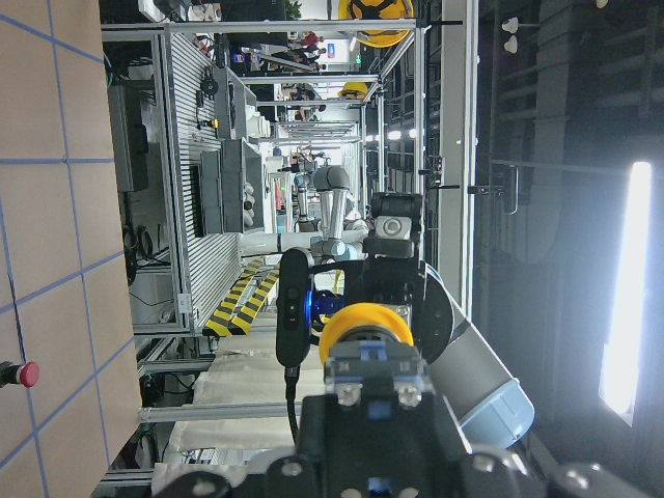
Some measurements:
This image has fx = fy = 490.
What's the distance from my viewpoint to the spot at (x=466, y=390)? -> The spot at (x=466, y=390) appears at a camera distance of 40.6cm.
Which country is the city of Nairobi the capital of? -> Nairobi is the capital of Kenya.
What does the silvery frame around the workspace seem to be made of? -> It seems to be made of metal.
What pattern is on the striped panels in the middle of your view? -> They have yellow and black diagonal stripes.
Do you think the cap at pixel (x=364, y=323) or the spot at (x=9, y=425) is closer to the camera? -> The cap at pixel (x=364, y=323) and the spot at (x=9, y=425) differ in depth, and the closer of them is the cap at pixel (x=364, y=323).
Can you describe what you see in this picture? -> It is a sideways view of an indoor robotics workspace, with black gripper hardware up close, a robot arm and metal framing further back, and a tan tiled surface along the left.
